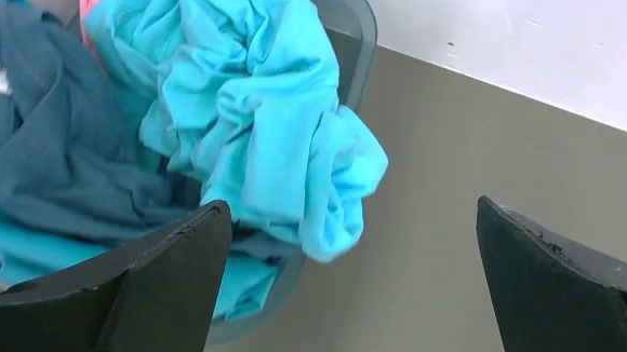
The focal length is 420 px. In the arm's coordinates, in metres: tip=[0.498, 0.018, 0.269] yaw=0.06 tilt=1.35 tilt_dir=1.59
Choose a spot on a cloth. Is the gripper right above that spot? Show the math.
Cloth: at (222, 46)
Going straight down, the gripper lands at: (305, 305)
Error right in the image ~ -0.077 m
Error up in the image ~ 0.156 m
Image right, in the arm's axes = (cos(yaw), sin(yaw)) = (cos(0.06), sin(0.06)) = (0.998, 0.060)
Image up, in the arm's axes = (-sin(yaw), cos(yaw)) = (-0.060, 0.998)
Move = error right * image right + error up * image up = -0.077 * (0.998, 0.060) + 0.156 * (-0.060, 0.998) = (-0.086, 0.151) m
New position = tip + move = (0.498, 0.018) + (-0.086, 0.151) = (0.412, 0.169) m
Distance to move = sqrt((-0.086)**2 + 0.151**2) = 0.174 m
Lined up (within 0.02 m)? 0.174 >= 0.02, so no
